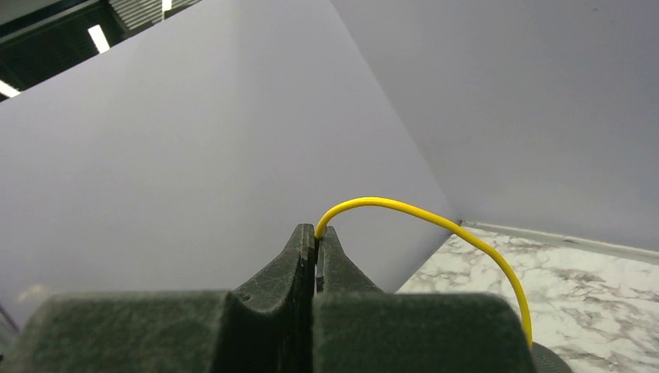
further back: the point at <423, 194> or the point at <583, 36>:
The point at <423, 194>
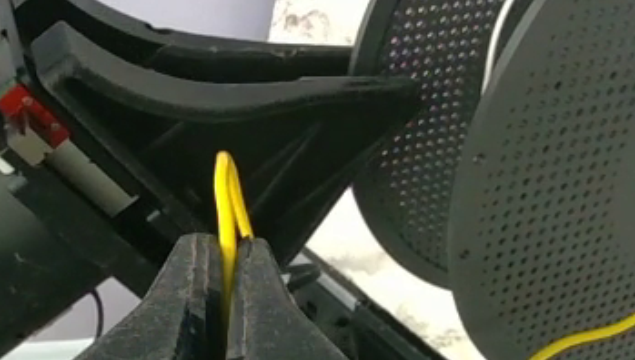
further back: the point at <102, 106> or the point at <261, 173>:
The point at <261, 173>
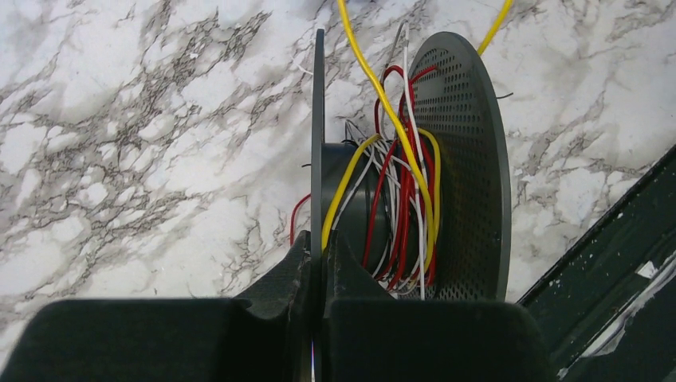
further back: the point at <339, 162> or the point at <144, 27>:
The point at <144, 27>
